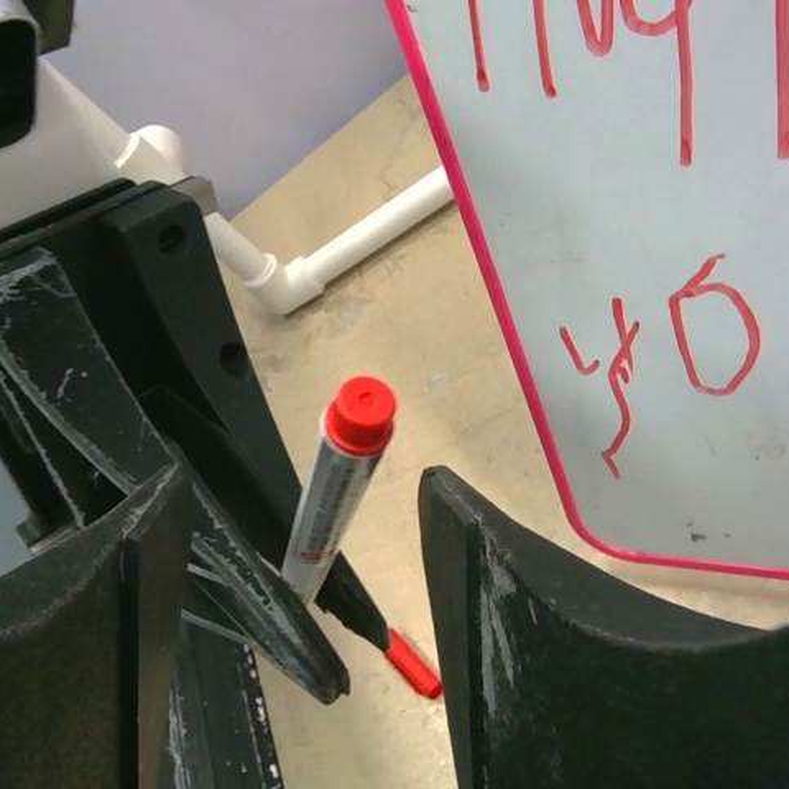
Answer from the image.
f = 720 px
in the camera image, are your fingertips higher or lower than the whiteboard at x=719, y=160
Lower
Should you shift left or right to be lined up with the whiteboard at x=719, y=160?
Right
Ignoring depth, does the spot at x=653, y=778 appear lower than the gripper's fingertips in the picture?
Yes
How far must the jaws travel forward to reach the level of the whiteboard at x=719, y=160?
10.5 centimeters
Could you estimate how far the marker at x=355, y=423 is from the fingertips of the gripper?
5.2 centimeters
